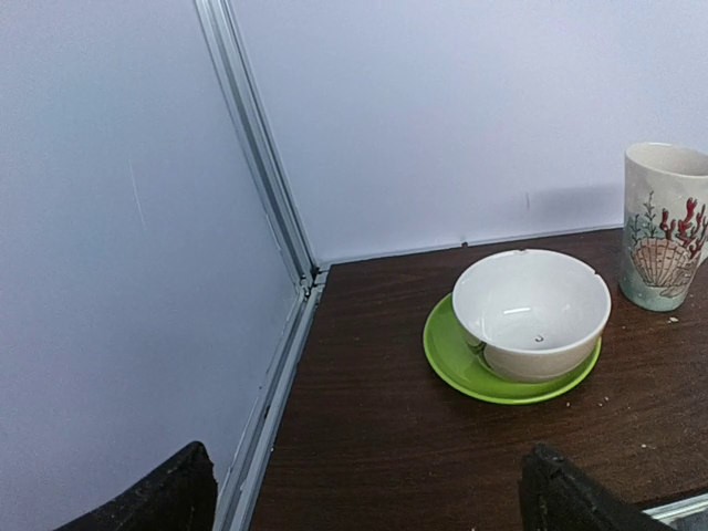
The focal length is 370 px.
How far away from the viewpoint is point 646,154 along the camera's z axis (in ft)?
0.85

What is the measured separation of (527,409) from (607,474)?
7.9 centimetres

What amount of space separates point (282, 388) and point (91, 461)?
18.5cm

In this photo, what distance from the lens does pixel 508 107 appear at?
383 mm

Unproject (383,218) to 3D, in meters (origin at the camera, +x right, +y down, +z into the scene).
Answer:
(0.026, -0.076, 0.480)

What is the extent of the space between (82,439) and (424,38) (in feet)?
1.54

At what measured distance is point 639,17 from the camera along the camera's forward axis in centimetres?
28.5

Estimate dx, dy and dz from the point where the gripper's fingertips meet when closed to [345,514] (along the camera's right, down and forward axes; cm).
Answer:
(-1.3, 10.4, 11.8)

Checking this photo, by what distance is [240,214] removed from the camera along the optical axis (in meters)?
0.39

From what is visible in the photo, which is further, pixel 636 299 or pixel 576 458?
pixel 636 299

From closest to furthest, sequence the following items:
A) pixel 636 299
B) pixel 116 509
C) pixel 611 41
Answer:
1. pixel 116 509
2. pixel 636 299
3. pixel 611 41

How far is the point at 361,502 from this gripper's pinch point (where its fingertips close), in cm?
15.8

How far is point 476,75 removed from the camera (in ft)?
1.21

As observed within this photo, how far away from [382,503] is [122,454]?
0.17 meters

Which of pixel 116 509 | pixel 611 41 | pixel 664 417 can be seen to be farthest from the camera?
pixel 611 41

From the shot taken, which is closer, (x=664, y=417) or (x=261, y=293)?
(x=664, y=417)

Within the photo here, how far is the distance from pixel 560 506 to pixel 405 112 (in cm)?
41.6

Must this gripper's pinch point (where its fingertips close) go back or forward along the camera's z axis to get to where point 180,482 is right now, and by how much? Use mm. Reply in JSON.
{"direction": "back", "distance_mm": 19}

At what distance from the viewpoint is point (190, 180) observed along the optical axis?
30.8 cm

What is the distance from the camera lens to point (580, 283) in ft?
0.84

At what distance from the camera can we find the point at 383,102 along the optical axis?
40.0cm

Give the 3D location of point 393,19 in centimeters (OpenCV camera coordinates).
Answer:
(3.3, -28.6, 34.6)

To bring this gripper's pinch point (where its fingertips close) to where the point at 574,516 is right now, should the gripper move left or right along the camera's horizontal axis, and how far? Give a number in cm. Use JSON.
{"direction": "right", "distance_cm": 4.6}

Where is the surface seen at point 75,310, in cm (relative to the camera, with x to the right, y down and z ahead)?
(-17.3, 2.0, 17.7)

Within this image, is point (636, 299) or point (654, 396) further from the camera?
point (636, 299)

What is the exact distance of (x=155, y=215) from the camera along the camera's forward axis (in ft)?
0.85

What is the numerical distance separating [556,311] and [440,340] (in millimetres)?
102
